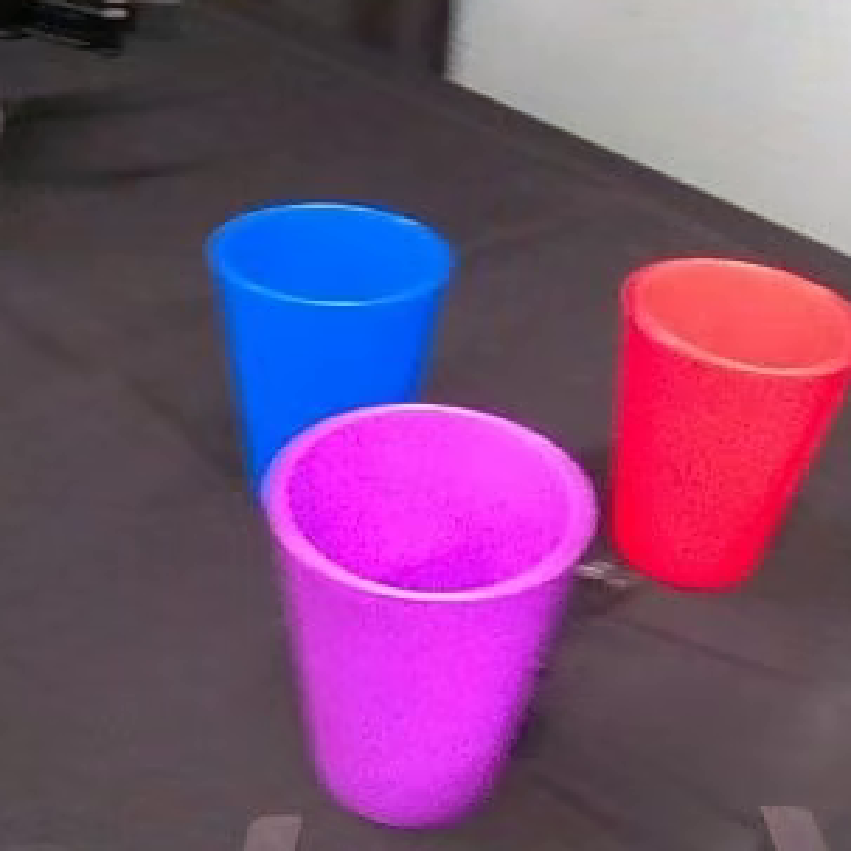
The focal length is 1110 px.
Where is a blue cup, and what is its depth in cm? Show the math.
Pixel: (324, 321)
Endpoints: (227, 350), (439, 311)
Span in pixels = √((439 − 227)² + (350 − 311)²) = 216 px
True span ≈ 5.9 cm
Depth = focal length × true span / span in pixels = 1110 × 5.9 / 216 = 30.3 cm
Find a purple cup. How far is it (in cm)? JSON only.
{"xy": [425, 619], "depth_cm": 20.0}
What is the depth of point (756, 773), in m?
0.280
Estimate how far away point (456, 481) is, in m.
0.253
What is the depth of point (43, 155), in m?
0.542
